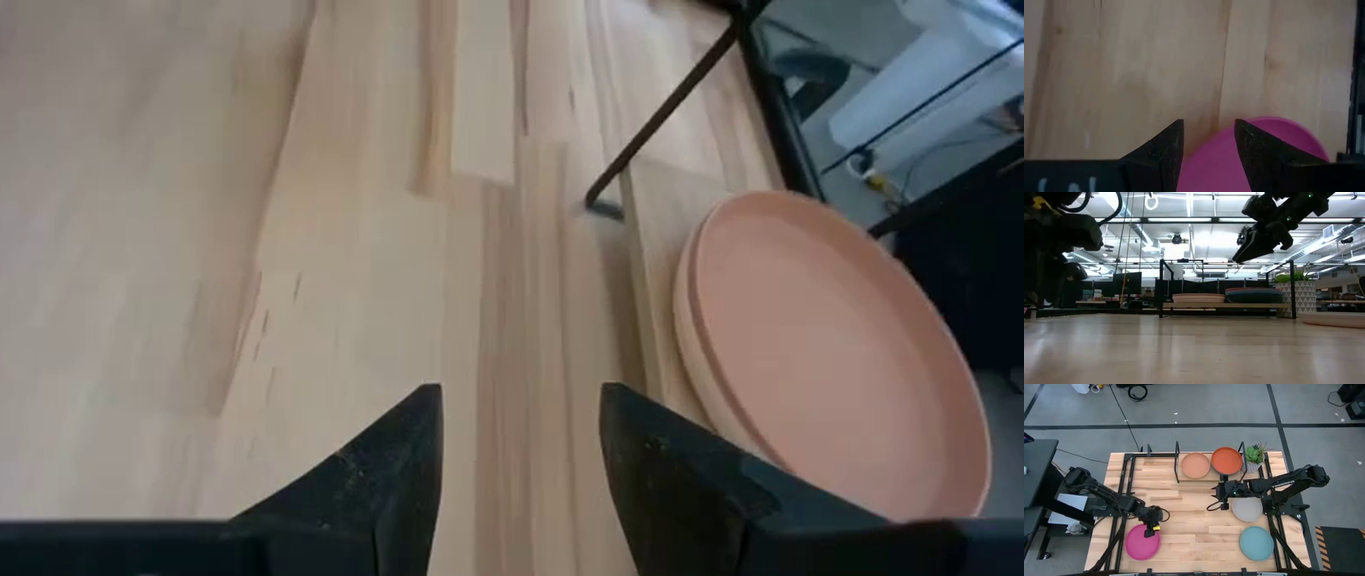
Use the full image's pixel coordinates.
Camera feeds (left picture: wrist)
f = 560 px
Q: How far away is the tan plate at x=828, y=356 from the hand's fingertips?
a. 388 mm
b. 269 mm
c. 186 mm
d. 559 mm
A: b
